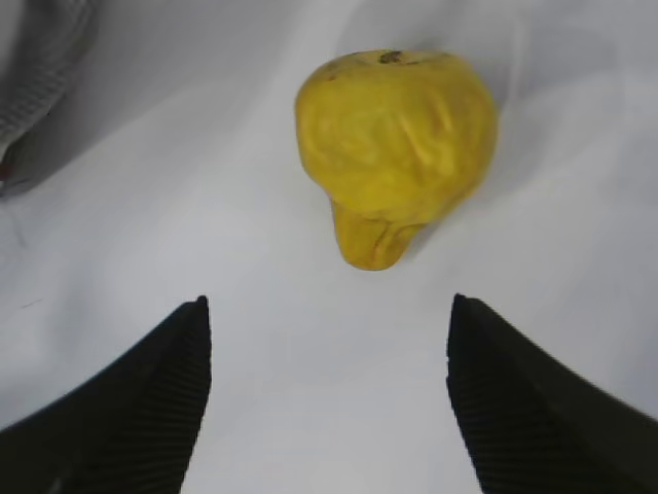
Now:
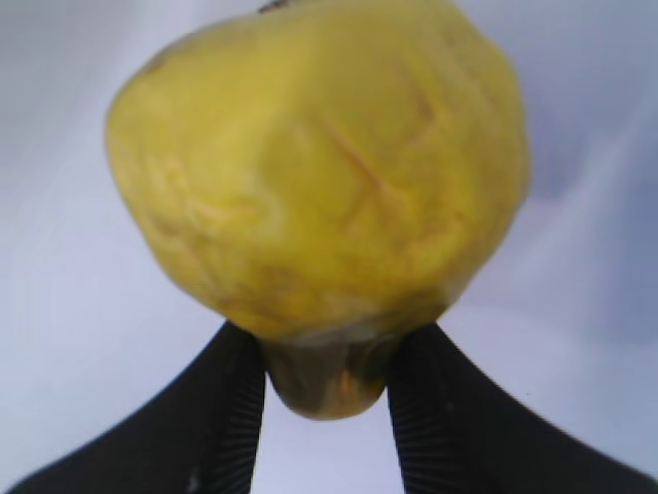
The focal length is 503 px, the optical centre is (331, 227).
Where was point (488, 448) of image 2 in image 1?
on the gripper
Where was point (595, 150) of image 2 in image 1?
[558, 126]
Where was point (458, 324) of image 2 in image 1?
[471, 258]
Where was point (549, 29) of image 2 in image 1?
[516, 48]
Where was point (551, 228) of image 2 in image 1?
[532, 184]
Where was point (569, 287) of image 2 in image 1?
[549, 225]
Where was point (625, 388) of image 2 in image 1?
[602, 299]
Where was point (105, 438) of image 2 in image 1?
on the gripper
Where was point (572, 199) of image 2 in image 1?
[545, 162]
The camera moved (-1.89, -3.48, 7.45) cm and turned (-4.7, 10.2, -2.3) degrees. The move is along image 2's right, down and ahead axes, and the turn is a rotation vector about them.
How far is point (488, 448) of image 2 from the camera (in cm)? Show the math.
Same point in image 1: it moves with the camera, so can't triangulate
Depth: about 6.4 cm
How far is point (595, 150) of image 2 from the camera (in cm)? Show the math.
Same point in image 1: (558, 126)
Lens distortion: small
Corrected for the turn = (558, 126) rotated by (4.7, -10.2, 2.3) degrees = (465, 97)
Disparity in x = 465 - 595 = -130 px
Pixels from centre = 465 - 331 = 134 px
Depth = (focal length * move right - pixels from centre * move ahead) / disparity = (503 * (-1.89) - 134 * 7.45) / (-130) = (-950.67 - 998.3) / (-130) = -1948.97 / (-130) = 15.0 cm
